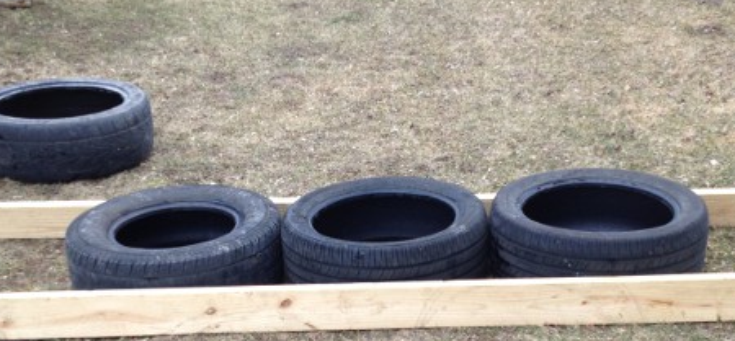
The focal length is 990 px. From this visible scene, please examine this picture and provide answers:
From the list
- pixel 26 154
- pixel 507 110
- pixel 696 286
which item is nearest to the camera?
pixel 696 286

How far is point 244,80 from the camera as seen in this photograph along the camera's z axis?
8504mm

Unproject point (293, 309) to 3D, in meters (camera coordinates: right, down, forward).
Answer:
(-0.32, 0.60, 4.28)

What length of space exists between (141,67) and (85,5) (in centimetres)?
201

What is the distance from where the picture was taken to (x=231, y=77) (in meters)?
8.58

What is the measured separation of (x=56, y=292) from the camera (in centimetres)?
430

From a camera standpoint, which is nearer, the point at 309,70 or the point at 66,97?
the point at 66,97

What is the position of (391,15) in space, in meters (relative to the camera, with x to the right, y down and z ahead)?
(0.25, -1.62, 10.32)

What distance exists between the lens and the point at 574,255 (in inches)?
171

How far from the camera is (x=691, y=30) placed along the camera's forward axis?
934 centimetres

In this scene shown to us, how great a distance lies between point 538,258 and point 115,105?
11.7 feet

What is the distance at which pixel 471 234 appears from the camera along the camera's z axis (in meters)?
4.46

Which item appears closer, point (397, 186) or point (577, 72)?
point (397, 186)

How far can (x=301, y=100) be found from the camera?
796cm

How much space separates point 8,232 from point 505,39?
5.39 metres

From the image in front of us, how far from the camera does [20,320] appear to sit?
4.29 metres

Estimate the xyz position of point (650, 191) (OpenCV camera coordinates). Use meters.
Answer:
(1.39, 0.10, 4.86)

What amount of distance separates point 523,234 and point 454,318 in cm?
50

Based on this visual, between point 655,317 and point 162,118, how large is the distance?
4.46 metres

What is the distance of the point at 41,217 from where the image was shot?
17.7 ft

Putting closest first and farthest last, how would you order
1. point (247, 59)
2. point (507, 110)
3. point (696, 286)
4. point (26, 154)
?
point (696, 286) < point (26, 154) < point (507, 110) < point (247, 59)

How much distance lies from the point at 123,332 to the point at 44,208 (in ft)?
4.51
